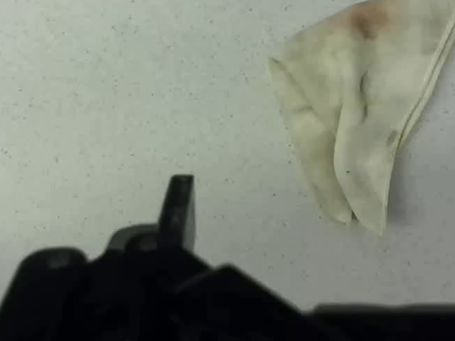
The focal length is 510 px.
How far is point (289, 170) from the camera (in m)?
0.51
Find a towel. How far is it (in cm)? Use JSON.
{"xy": [354, 68], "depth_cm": 46.7}
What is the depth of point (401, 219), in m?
0.52
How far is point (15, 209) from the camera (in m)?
0.53
